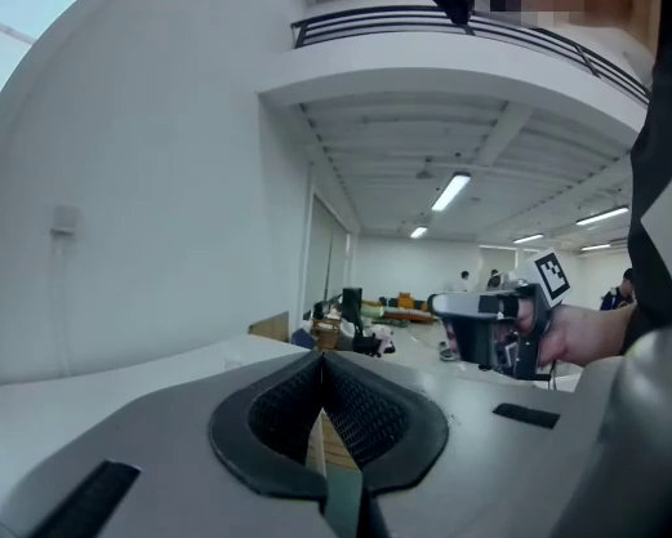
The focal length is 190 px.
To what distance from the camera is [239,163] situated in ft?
3.33

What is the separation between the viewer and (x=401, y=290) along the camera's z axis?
5808 mm

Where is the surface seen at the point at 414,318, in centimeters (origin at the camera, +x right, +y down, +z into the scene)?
(234.4, 146.4, 560.8)

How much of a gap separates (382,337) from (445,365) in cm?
154.0

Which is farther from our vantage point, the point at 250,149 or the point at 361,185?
the point at 361,185

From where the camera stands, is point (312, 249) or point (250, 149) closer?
point (250, 149)

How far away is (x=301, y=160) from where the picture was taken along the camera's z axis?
187.8 cm

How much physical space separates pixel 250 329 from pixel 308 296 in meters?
1.85

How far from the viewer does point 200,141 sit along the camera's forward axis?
0.71m

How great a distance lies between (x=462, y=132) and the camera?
1.49m

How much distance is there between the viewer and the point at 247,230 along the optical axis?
1.19 m

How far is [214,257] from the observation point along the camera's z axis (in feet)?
3.10

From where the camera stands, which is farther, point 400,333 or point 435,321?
point 435,321

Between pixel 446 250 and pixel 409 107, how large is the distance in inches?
199.92

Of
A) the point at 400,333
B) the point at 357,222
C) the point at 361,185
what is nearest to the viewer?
the point at 361,185

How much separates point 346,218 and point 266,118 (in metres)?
3.44

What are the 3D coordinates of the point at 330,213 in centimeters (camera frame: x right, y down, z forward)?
(-9.2, -109.0, 372.3)

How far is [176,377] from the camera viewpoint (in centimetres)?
50.9

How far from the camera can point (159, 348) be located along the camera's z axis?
2.070 ft

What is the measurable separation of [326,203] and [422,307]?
4348mm

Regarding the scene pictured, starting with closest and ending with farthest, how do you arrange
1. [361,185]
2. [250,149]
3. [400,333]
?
[250,149] → [361,185] → [400,333]

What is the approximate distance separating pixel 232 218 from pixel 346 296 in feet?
11.36

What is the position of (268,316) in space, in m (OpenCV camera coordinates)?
(-0.563, 0.412, 1.572)
